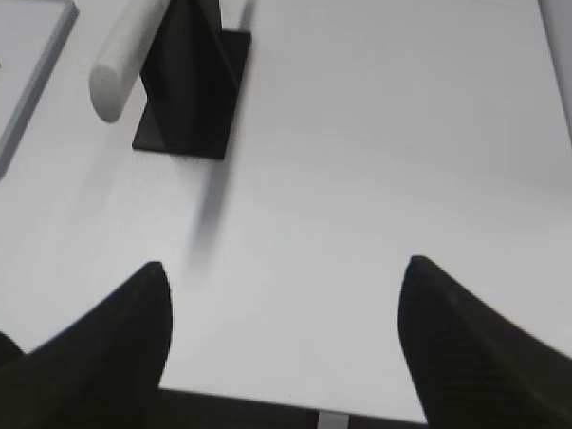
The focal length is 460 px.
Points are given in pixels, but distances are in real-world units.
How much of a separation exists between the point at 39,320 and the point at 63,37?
27.7 centimetres

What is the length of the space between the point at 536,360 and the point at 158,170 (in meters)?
0.35

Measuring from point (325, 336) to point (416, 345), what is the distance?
23.1 cm

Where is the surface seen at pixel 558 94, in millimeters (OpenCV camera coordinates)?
(261, -115, 443)

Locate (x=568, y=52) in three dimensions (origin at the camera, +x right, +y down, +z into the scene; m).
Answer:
(0.278, -0.159, 0.453)

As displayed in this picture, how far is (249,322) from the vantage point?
0.34 m

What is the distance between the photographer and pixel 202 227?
36.8 centimetres

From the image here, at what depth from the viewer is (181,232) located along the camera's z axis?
14.40 inches

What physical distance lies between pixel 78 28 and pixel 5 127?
13.0cm

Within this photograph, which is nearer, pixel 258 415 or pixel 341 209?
pixel 258 415

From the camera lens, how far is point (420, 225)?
0.38 m

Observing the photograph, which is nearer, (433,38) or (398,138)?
(398,138)

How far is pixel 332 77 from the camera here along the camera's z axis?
0.44 meters

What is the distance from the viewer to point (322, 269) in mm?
356

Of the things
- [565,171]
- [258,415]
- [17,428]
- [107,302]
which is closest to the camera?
[17,428]

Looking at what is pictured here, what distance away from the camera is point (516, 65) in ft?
1.50

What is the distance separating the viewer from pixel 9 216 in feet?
1.20

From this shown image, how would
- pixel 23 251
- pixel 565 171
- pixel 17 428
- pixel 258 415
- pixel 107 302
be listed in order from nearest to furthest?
1. pixel 17 428
2. pixel 107 302
3. pixel 258 415
4. pixel 23 251
5. pixel 565 171

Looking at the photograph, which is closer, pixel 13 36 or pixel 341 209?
pixel 341 209

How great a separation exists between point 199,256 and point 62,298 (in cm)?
10.0

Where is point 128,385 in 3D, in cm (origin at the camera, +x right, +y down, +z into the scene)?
(-3.0, 3.3, 9.2)

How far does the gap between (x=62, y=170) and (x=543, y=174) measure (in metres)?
0.41

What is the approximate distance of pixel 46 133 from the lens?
1.324ft
